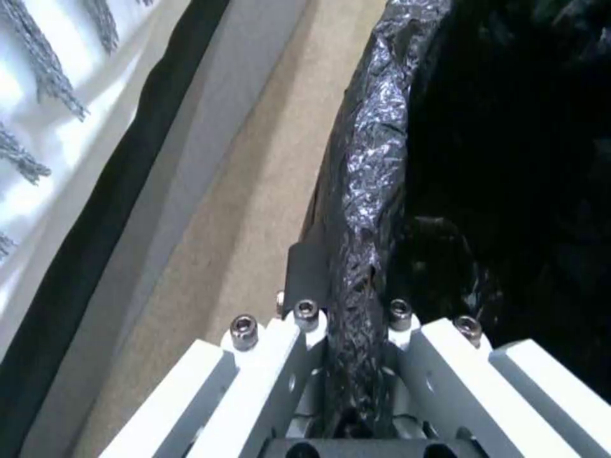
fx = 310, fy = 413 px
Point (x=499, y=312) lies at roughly 23.1 centimetres from the camera.
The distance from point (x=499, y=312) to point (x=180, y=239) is 50.7 centimetres.
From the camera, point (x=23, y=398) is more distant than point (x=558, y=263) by 6.6 centimetres.
